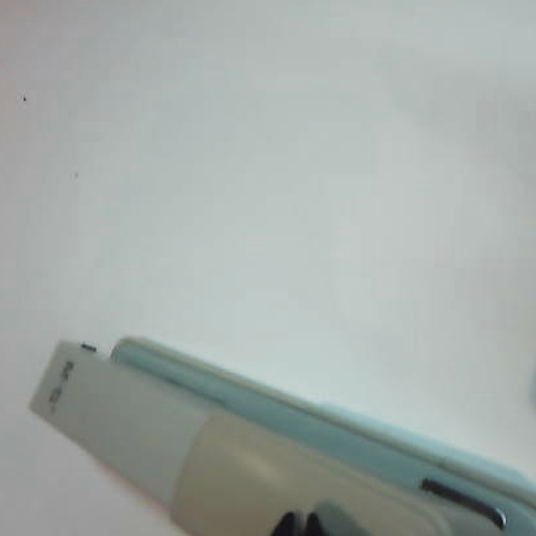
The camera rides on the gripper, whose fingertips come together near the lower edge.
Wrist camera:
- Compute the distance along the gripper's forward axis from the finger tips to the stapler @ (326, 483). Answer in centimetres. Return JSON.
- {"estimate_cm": 1.1}
